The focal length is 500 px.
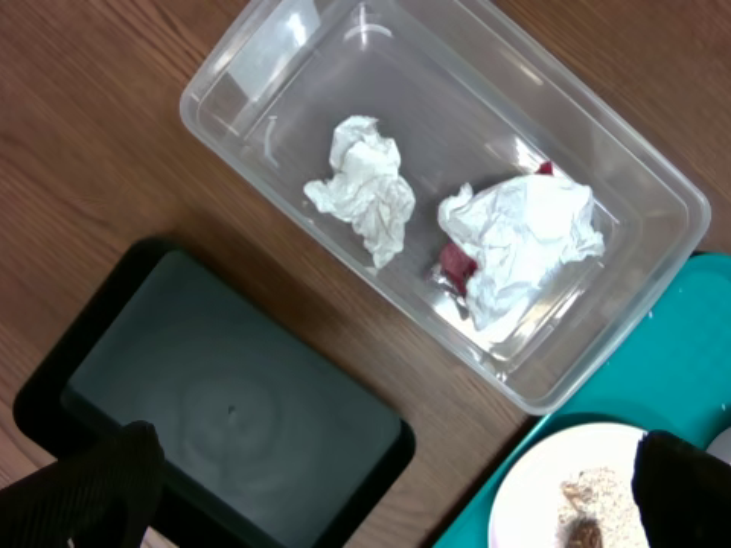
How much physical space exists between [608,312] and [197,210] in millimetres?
360

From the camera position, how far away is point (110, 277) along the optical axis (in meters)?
0.411

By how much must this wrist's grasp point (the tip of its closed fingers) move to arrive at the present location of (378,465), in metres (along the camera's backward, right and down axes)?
(-0.322, 0.006, 0.127)

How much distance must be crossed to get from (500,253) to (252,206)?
20.8 cm

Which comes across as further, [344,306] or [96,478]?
[344,306]

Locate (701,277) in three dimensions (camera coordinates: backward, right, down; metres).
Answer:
(-0.406, 0.291, 0.003)

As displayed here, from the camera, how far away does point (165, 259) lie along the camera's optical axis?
0.421 meters

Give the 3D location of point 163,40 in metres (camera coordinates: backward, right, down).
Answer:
(-0.421, -0.167, -0.194)

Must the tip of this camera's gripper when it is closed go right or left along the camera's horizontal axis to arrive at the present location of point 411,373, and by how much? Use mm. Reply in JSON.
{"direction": "right", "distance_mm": 34}

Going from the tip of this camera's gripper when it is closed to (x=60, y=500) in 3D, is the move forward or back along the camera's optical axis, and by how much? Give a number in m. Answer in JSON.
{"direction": "back", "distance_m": 0.025}

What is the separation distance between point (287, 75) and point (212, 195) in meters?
0.116

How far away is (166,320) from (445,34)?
0.324m

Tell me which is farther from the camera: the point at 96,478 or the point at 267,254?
the point at 267,254

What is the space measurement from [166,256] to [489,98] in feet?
0.980

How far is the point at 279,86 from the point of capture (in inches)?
16.02

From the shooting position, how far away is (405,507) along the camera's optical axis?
42.2 centimetres

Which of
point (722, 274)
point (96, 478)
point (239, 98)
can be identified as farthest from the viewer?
point (722, 274)

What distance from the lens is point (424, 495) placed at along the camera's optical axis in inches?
16.58

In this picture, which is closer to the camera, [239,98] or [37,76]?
[239,98]

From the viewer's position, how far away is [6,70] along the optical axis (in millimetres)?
426

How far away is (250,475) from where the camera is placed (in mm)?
422

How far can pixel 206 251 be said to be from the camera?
1.388 ft

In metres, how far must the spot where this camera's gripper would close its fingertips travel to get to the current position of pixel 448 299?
0.325

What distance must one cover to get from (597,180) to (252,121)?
289mm

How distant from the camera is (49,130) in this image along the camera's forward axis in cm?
42.6

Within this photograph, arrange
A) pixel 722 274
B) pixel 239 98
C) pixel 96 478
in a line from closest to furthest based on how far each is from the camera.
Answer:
pixel 96 478 → pixel 239 98 → pixel 722 274

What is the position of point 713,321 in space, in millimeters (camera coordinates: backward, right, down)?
(-406, 303, 42)
